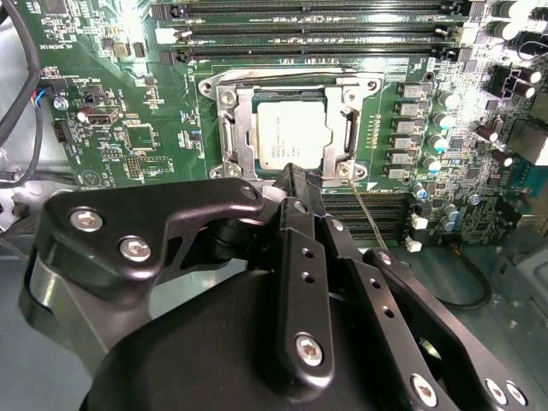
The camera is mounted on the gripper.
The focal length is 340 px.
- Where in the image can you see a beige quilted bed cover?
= not found
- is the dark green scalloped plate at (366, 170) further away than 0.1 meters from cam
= no dark green scalloped plate visible
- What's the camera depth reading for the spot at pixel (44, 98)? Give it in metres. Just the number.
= 0.201
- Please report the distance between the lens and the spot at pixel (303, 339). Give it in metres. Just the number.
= 0.065
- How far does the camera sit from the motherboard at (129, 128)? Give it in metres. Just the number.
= 0.207
